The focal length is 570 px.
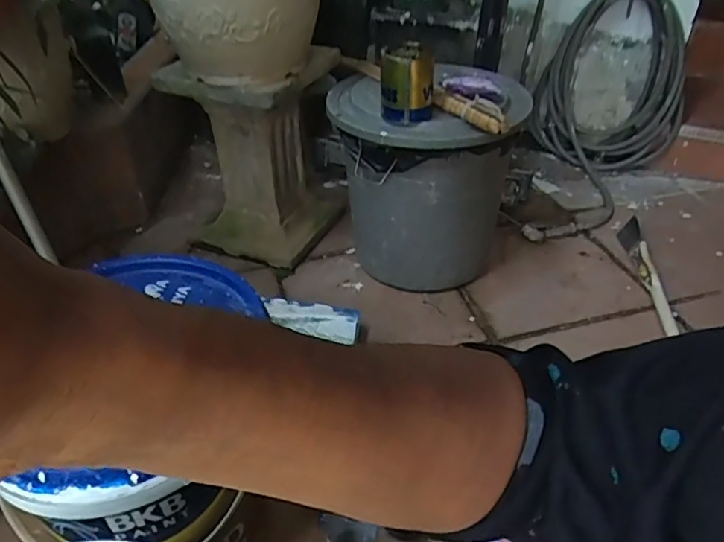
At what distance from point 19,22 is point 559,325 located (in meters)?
1.160

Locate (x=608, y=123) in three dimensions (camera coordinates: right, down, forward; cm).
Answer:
(65.8, -39.3, 152.1)

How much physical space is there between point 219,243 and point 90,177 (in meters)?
0.347

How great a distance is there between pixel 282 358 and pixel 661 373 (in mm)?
170

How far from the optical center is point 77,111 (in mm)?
1328

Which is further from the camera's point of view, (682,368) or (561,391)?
(561,391)

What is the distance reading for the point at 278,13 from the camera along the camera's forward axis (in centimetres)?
105.4

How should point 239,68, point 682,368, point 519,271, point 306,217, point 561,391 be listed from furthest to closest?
point 306,217
point 519,271
point 239,68
point 561,391
point 682,368

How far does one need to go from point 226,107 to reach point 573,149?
0.973 meters

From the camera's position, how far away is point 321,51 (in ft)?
4.020

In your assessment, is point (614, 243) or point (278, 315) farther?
point (614, 243)

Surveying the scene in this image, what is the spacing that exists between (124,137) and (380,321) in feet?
2.661

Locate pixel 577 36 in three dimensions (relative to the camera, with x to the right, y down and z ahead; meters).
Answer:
(0.553, -0.602, 1.460)

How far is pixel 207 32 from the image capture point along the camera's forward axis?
3.372ft

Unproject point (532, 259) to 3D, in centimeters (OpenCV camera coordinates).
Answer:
(39.2, -2.7, 131.1)

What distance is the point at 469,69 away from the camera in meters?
1.208

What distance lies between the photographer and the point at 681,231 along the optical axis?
1372mm

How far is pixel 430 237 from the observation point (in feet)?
3.825

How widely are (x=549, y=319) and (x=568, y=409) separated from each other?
37.84 inches

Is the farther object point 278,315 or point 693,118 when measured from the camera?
point 693,118

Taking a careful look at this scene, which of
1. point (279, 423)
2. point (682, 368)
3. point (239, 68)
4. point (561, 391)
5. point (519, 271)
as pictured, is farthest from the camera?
point (519, 271)

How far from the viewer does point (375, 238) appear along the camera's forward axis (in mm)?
1176

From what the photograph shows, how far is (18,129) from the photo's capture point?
1.128m
